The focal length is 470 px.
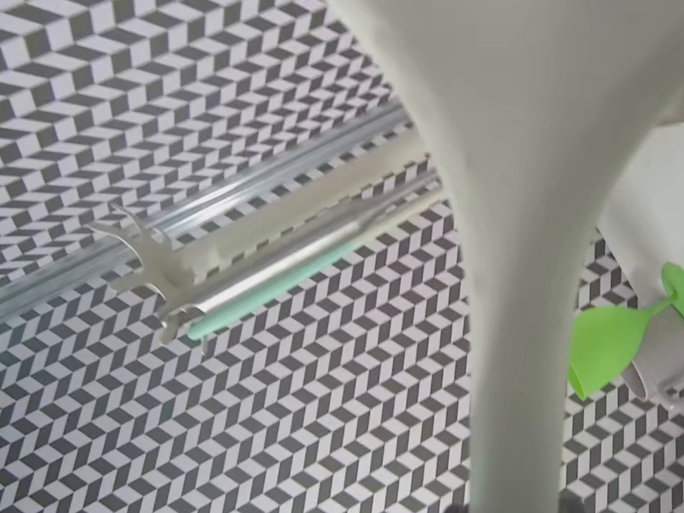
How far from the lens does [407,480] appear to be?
679mm

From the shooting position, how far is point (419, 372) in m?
0.703

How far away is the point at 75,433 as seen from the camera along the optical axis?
788 mm

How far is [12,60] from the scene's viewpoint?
0.542 metres

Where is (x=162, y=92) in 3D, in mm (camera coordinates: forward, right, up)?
(638, -201, 183)

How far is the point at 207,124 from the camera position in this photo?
2.336ft

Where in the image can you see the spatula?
(518, 98)

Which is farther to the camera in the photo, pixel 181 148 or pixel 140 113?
pixel 181 148

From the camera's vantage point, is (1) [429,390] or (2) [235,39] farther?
(1) [429,390]

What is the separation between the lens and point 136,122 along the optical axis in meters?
0.667

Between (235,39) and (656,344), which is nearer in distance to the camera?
(656,344)

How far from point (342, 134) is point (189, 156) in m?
0.224

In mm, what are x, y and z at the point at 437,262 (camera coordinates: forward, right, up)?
(727, 152, -10)

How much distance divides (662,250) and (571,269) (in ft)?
1.682

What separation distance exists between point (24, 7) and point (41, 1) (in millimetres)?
15

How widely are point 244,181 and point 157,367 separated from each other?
11.18 inches

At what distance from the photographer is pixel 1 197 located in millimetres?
696

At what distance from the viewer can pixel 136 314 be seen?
80.4 centimetres
